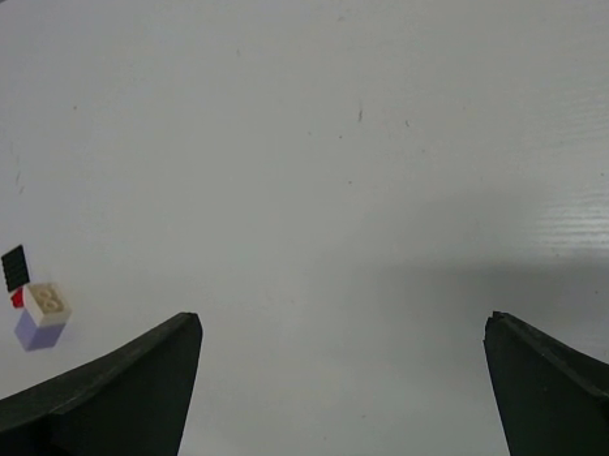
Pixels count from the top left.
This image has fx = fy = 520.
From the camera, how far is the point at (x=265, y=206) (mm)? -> 427
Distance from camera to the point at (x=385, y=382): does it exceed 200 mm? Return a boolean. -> True
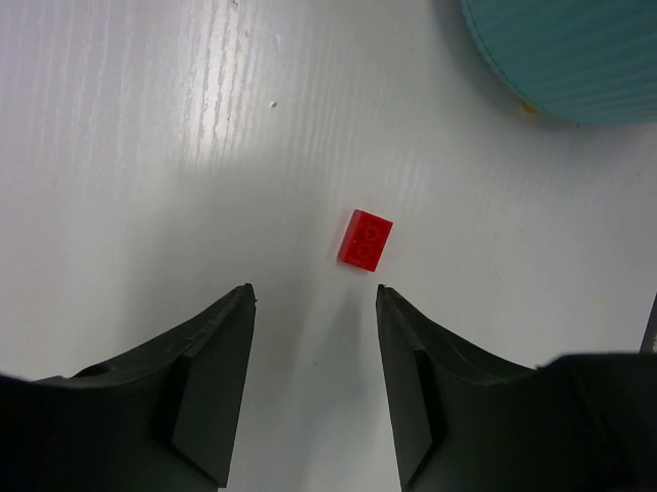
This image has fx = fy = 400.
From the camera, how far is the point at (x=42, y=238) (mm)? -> 156
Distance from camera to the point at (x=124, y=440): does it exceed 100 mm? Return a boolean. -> False
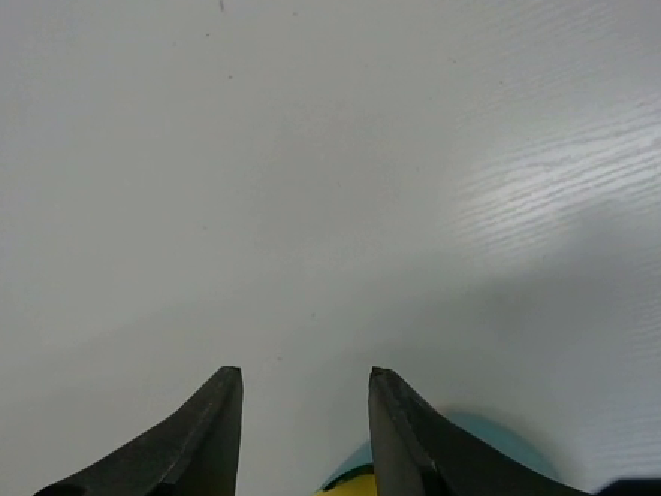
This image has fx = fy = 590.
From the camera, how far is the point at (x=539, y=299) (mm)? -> 340
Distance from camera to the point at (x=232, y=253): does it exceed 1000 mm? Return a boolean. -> False
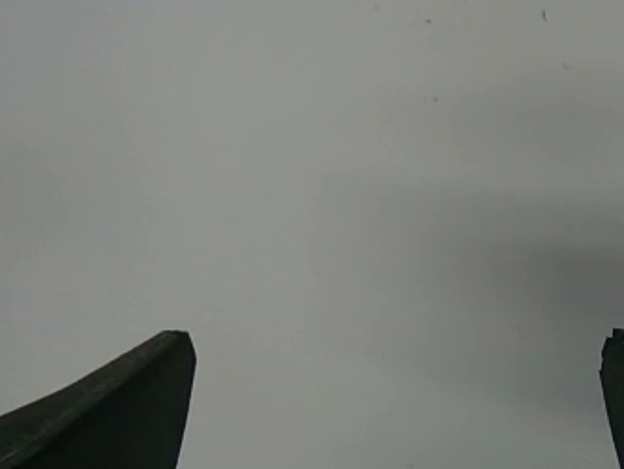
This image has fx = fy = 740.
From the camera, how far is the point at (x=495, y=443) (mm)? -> 323
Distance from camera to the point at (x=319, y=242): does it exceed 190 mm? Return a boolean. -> True
